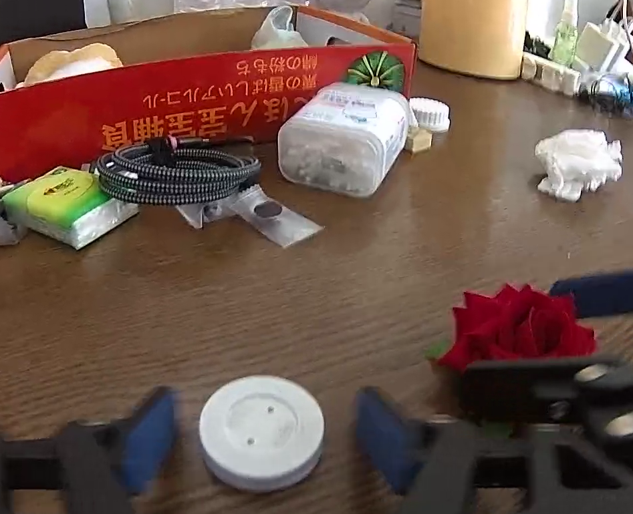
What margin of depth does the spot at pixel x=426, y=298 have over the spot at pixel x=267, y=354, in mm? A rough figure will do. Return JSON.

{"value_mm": 33}

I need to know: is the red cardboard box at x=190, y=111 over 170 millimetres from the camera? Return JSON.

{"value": true}

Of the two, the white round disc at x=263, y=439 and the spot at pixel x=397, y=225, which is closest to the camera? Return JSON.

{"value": "white round disc at x=263, y=439"}

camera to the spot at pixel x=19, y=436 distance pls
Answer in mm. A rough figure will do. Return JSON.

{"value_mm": 145}

